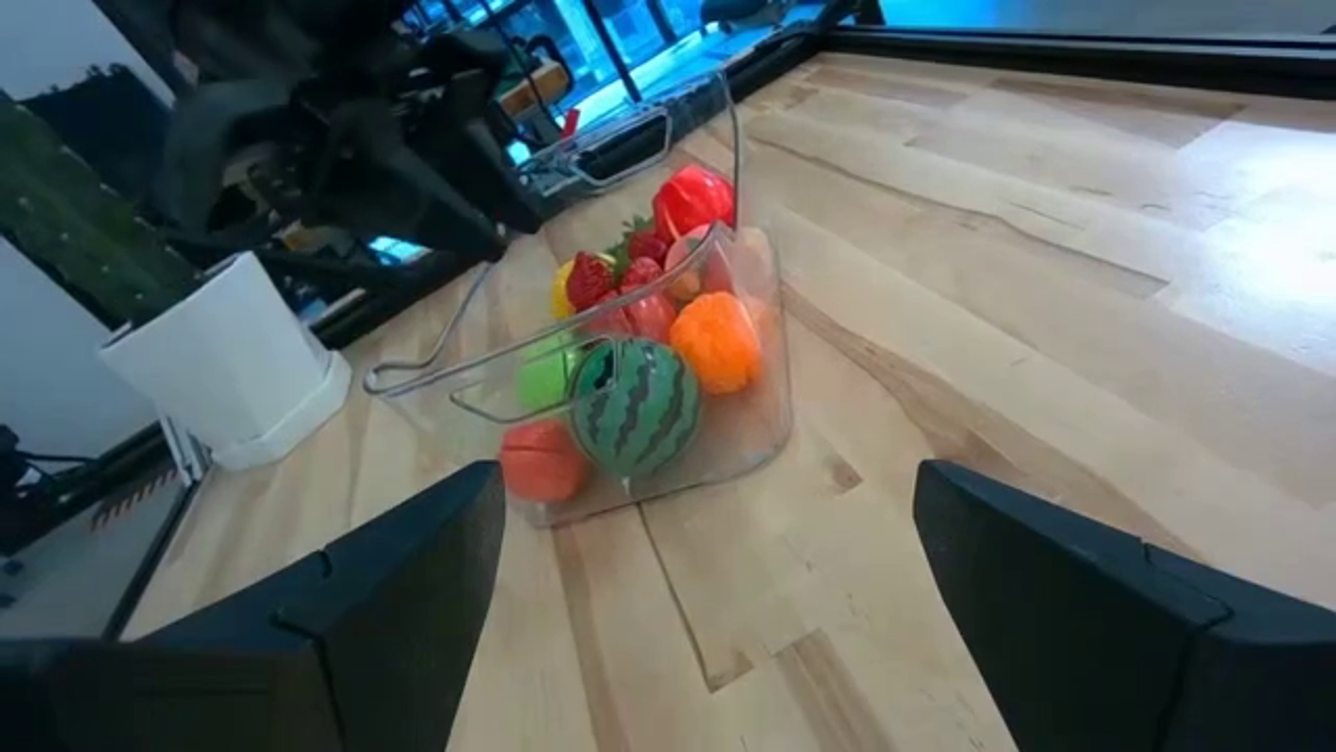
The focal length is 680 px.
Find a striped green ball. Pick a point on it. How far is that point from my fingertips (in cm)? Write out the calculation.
Where the fingertips would meet: pixel (732, 492), depth ≈ 10.9 cm
Striped green ball: pixel (637, 400), depth ≈ 28.7 cm
Ahead = object depth - fingertip depth = 28.7 - 10.9 = 17.8 cm
Right of the fingertips ≈ -2.2 cm
Down from the fingertips ≈ -0.8 cm
Straight-line distance = √(ahead² + right² + down²) = √(17.8² + (-2.2)² + (-0.8)²) = 18.0 cm
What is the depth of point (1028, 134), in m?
0.40
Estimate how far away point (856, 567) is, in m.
0.24
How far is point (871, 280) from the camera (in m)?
0.36
